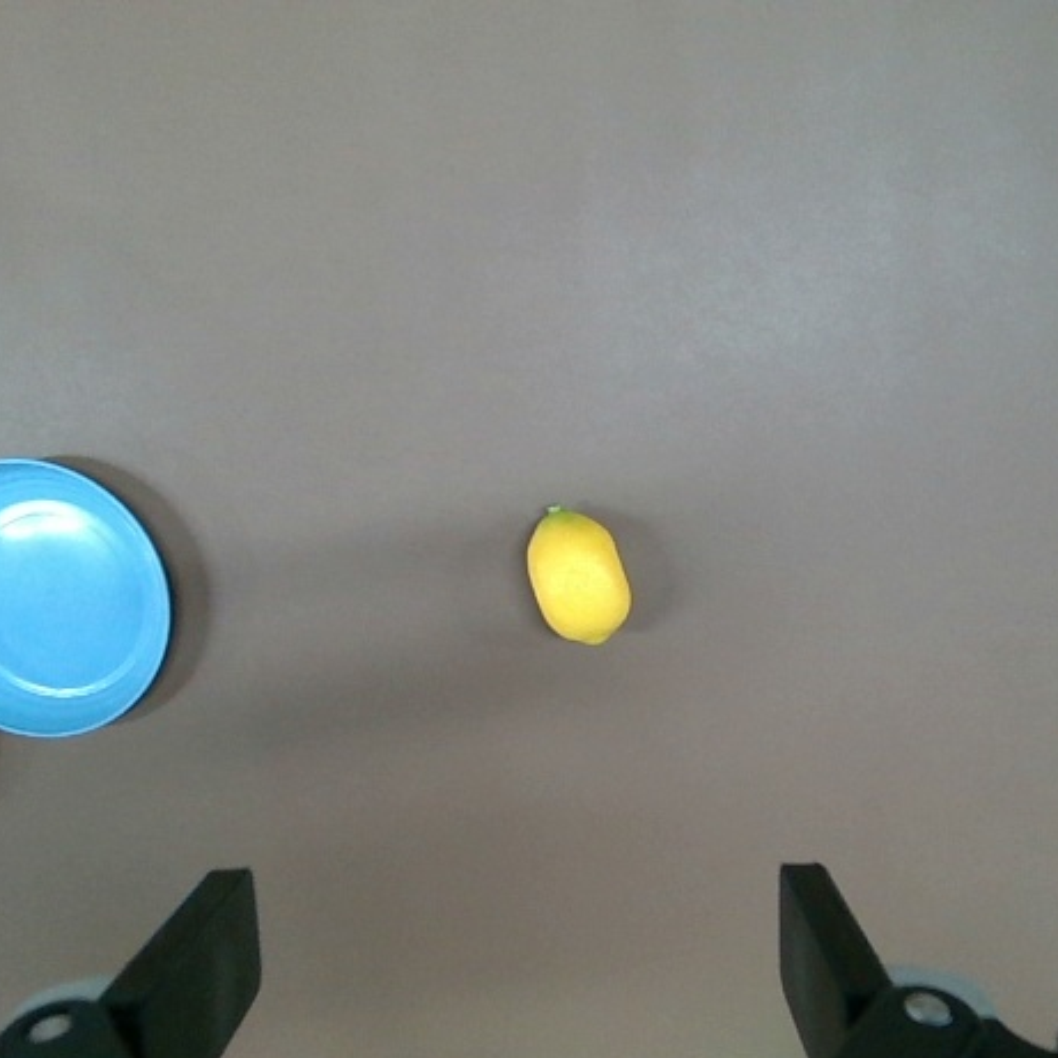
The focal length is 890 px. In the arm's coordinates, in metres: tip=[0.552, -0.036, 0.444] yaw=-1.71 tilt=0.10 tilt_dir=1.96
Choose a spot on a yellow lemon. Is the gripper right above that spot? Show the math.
Yellow lemon: at (579, 577)
Where the gripper would land: (610, 545)
Offset right in the picture ≈ -0.018 m
Offset up in the picture ≈ -0.018 m
Picture right, in the arm's axes = (cos(yaw), sin(yaw)) = (cos(-1.71), sin(-1.71)) = (-0.139, -0.990)
Picture up, in the arm's axes = (-sin(yaw), cos(yaw)) = (0.990, -0.139)
Move = offset right * picture right + offset up * picture up = -0.018 * (-0.139, -0.990) + (-0.018) * (0.990, -0.139) = (-0.015, 0.020) m
Target = tip + move = (0.552, -0.036) + (-0.015, 0.020) = (0.537, -0.016) m
Length of the move = sqrt((-0.015)^2 + 0.020^2) = 0.025 m
Lined up (within 0.02 m)? 0.025 >= 0.02, so no
